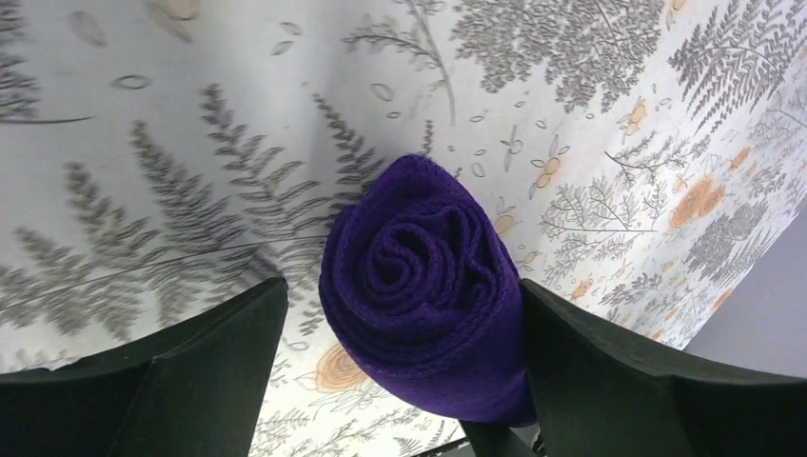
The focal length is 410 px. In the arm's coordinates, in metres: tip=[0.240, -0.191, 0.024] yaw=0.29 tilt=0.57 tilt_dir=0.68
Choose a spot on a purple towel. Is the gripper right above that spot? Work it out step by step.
Purple towel: at (422, 294)
Going straight down, the gripper lands at: (369, 250)
Error right in the image ≈ -0.003 m
Error up in the image ≈ 0.014 m, ignoring height (the point only appears below the landing spot because of the viewpoint)
Image right, in the arm's axes = (cos(yaw), sin(yaw)) = (cos(0.29), sin(0.29)) = (0.958, 0.286)
Image up, in the arm's axes = (-sin(yaw), cos(yaw)) = (-0.286, 0.958)
Move = error right × image right + error up × image up = -0.003 × (0.958, 0.286) + 0.014 × (-0.286, 0.958) = (-0.007, 0.013) m
Goal = tip + move = (0.240, -0.191) + (-0.007, 0.013) = (0.233, -0.178) m
Length of the move = √((-0.007)² + 0.013²) = 0.015 m
Lined up (within 0.02 m)? 0.015 < 0.02, so yes
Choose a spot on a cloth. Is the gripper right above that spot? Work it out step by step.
Cloth: at (208, 119)
Going straight down, the gripper lands at: (369, 250)
Error right in the image ≈ -0.043 m
Error up in the image ≈ 0.064 m
Image right, in the arm's axes = (cos(yaw), sin(yaw)) = (cos(0.29), sin(0.29)) = (0.958, 0.286)
Image up, in the arm's axes = (-sin(yaw), cos(yaw)) = (-0.286, 0.958)
Move = error right × image right + error up × image up = -0.043 × (0.958, 0.286) + 0.064 × (-0.286, 0.958) = (-0.059, 0.049) m
Goal = tip + move = (0.240, -0.191) + (-0.059, 0.049) = (0.181, -0.142) m
Length of the move = √((-0.059)² + 0.049²) = 0.077 m
Lined up (within 0.02 m)? 0.077 ≥ 0.02, so no
